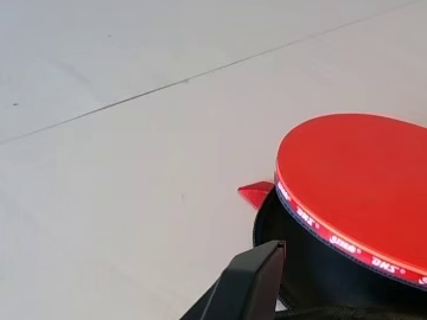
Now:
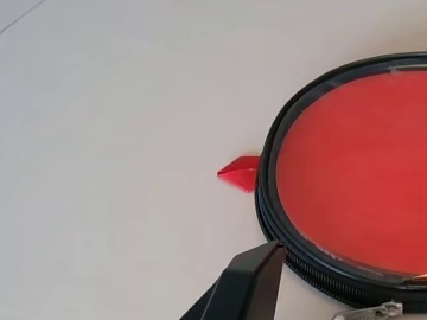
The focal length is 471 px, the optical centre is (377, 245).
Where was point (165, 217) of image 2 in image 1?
[185, 211]
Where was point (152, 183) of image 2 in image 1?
[186, 183]
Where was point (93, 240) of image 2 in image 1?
[124, 213]
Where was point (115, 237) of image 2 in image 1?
[141, 216]
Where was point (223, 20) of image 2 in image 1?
[294, 76]
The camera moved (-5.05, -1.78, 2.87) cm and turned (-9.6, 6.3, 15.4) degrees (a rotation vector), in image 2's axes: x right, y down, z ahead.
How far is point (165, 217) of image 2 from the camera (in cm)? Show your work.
In image 1: (185, 211)
Lens distortion: small
With the camera's turn undone = (185, 211) rotated by (9.6, -6.3, -15.4) degrees = (105, 191)
Shift in x = 105 - 165 = -60 px
Pixels from centre = 105 - 377 = -272 px
Depth = (focal length × move right - pixels from centre × move ahead) / shift = (471 × (-5.05) - (-272) × 2.87) / (-60) = (-2378.55 - (-780.64)) / (-60) = -1597.91 / (-60) = 26.6 cm
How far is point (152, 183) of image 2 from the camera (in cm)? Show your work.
In image 1: (186, 183)
Lens distortion: small
With the camera's turn undone = (186, 183) rotated by (9.6, -6.3, -15.4) degrees = (95, 161)
Shift in x = 95 - 152 = -57 px
Pixels from centre = 95 - 377 = -282 px
Depth = (focal length × move right - pixels from centre × move ahead) / shift = (471 × (-5.05) - (-282) × 2.87) / (-57) = (-2378.55 - (-809.34)) / (-57) = -1569.21 / (-57) = 27.5 cm
